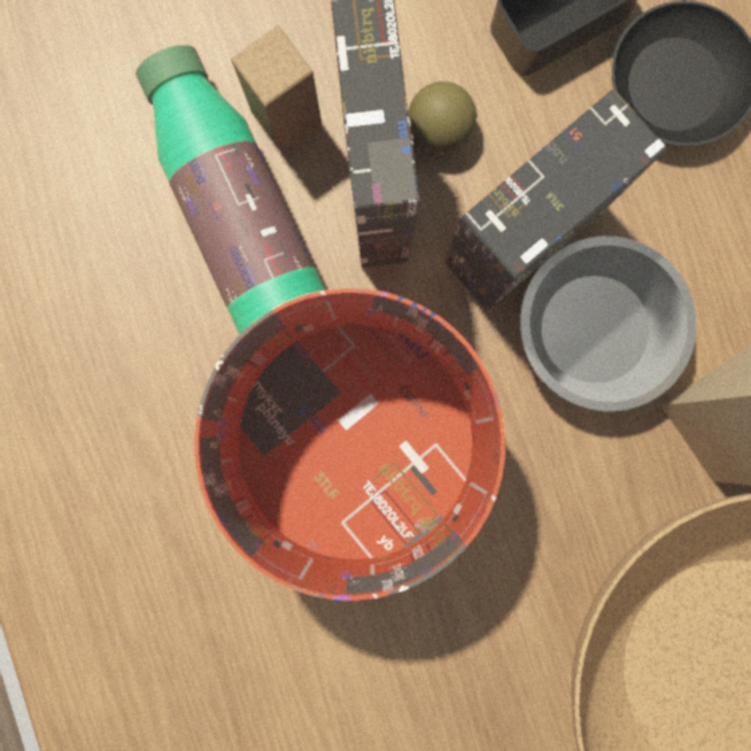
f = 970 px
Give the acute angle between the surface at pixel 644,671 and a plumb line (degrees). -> 90
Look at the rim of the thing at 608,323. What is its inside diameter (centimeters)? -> 6.9
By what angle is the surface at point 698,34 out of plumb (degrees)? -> 48
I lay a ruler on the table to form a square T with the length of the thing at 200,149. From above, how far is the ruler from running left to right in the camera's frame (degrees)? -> 24
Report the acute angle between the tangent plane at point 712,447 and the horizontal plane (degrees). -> 90
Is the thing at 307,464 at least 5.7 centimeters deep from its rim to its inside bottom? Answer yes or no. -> yes
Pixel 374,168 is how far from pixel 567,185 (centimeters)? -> 7.6
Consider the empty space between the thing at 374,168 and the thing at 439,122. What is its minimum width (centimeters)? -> 0.7
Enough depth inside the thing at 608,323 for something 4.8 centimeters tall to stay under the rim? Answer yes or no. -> no
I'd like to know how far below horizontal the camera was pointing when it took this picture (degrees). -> 86
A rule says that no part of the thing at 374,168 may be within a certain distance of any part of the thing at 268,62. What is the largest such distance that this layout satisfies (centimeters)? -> 1.0
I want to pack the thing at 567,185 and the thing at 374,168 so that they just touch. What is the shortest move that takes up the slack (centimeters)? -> 1.7
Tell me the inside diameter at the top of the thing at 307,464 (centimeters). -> 11.2
